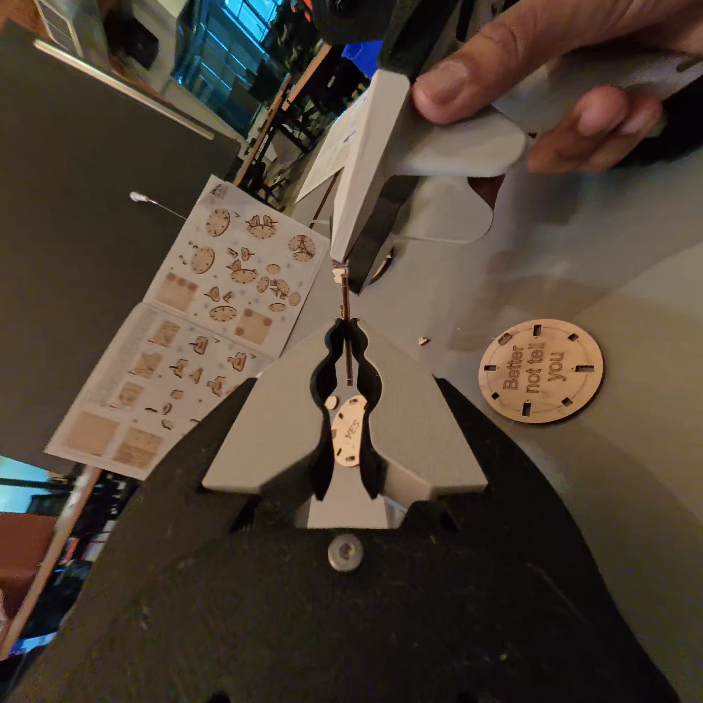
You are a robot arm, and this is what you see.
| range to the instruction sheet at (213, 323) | 36.5 centimetres |
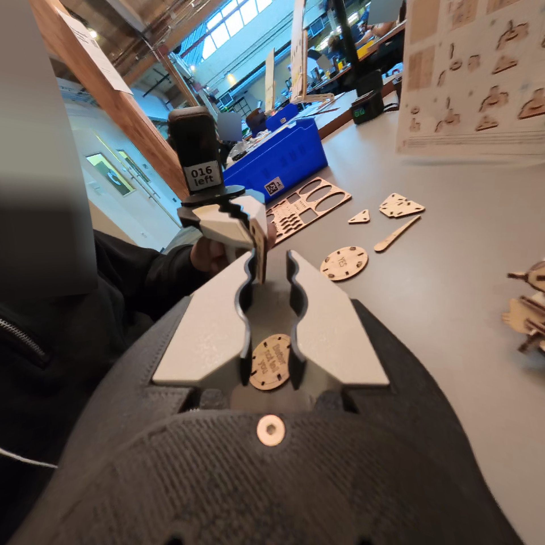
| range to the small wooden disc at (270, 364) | 20.6 centimetres |
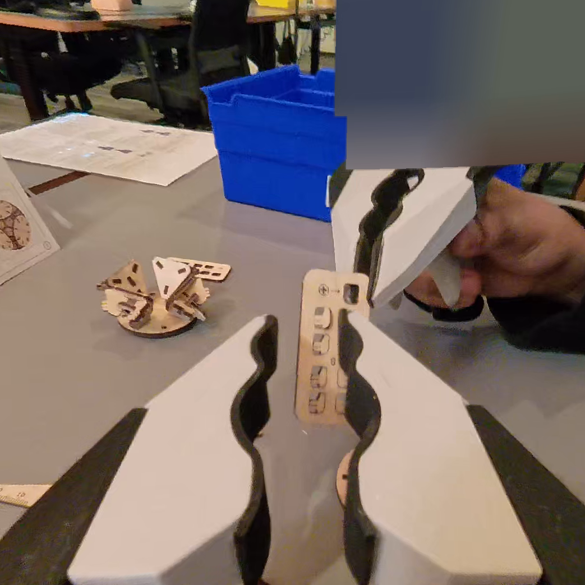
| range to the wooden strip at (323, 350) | 15.4 centimetres |
